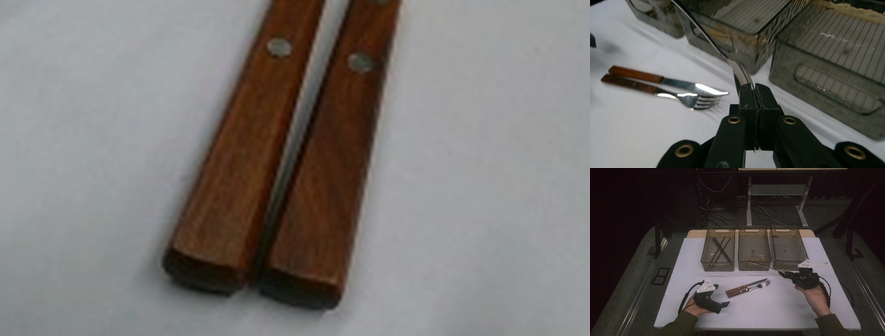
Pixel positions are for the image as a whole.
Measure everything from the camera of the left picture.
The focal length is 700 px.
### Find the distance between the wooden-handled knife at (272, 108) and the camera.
about 15.2 cm

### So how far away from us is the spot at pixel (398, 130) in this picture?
about 16.5 cm

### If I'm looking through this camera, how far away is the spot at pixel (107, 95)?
about 15.9 cm

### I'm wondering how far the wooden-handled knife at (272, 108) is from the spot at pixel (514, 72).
about 7.0 cm

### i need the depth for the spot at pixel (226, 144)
about 14.4 cm

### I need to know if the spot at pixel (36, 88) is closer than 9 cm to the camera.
no

